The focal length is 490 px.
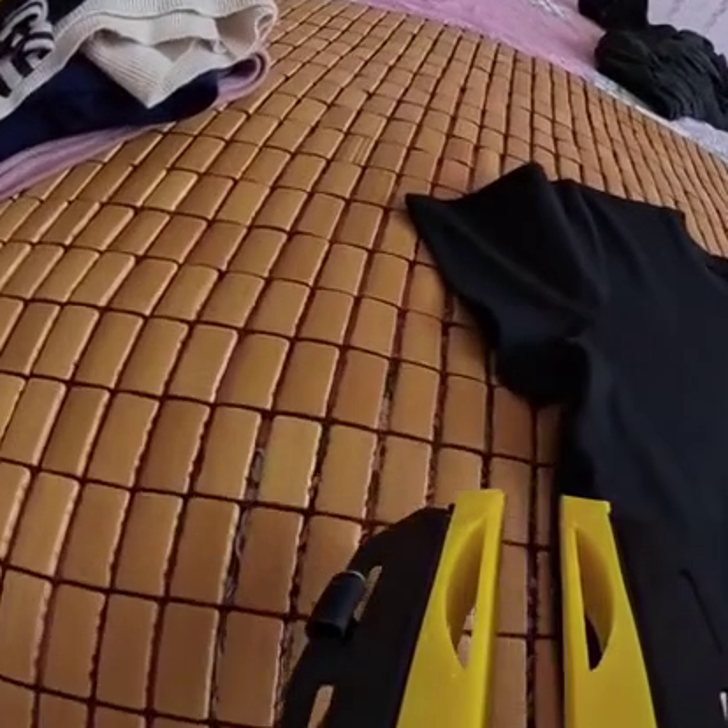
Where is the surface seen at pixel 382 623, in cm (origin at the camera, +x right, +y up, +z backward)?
(0.1, -4.4, -7.9)

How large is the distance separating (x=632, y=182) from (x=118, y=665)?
20.14 inches

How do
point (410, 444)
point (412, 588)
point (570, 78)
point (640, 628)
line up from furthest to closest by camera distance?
point (570, 78) → point (410, 444) → point (412, 588) → point (640, 628)

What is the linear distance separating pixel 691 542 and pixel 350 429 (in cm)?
18.4

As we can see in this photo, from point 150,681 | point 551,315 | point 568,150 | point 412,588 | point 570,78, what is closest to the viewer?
point 412,588

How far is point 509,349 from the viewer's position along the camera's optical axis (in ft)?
0.820

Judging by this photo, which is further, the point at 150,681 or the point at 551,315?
the point at 551,315

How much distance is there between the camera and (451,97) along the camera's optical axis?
428mm

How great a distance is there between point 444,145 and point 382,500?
28.9 centimetres

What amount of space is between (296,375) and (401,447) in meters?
0.056

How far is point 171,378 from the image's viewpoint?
0.215m

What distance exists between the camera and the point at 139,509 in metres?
0.182

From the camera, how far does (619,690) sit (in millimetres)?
55

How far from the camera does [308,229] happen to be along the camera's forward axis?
0.285 m

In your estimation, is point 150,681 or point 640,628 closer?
point 640,628

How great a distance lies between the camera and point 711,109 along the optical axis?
2.095 ft

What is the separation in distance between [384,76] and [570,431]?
377 mm

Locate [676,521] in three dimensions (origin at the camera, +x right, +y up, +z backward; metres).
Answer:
(0.157, -0.077, -0.208)

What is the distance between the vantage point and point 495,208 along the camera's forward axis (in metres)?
0.312

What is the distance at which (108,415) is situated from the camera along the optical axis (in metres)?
0.203

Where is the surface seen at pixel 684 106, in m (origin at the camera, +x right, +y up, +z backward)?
(0.414, 0.407, -0.584)

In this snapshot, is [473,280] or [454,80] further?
[454,80]
